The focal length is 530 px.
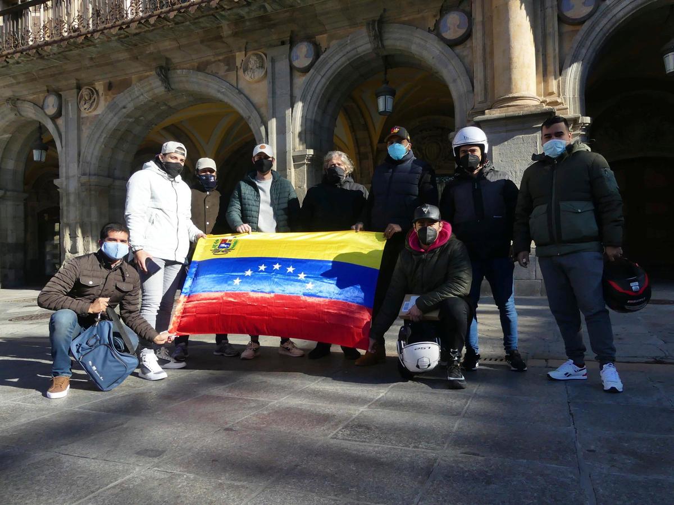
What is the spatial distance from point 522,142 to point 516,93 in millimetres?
788

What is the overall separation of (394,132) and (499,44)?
17.8 ft

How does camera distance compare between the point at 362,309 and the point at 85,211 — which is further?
the point at 85,211

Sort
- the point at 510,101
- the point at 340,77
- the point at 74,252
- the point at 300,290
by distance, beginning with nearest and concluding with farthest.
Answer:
the point at 300,290 < the point at 510,101 < the point at 340,77 < the point at 74,252

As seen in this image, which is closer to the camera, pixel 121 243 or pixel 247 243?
pixel 121 243

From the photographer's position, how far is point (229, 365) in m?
4.70

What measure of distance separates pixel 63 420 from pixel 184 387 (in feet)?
2.97

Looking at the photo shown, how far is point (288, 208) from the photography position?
519cm

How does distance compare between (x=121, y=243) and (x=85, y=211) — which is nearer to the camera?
(x=121, y=243)

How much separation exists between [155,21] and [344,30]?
153 inches

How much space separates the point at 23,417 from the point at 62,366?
0.59m

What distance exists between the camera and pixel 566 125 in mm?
3855

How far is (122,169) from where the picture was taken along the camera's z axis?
13719 millimetres

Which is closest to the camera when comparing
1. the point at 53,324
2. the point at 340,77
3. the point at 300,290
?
the point at 53,324

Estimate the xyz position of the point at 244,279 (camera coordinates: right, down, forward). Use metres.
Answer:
(-0.83, 0.24, 4.73)

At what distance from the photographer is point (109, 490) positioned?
6.97 feet

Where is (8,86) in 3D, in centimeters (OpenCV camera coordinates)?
(-863, -435, 1386)

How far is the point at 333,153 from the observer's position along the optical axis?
5.01 metres

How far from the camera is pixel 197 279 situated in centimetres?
485

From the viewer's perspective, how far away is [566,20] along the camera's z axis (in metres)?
8.77

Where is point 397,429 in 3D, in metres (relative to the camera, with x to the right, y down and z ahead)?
(0.33, 0.95, 2.84)

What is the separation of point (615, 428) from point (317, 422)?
1590mm

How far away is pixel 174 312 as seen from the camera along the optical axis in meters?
4.68
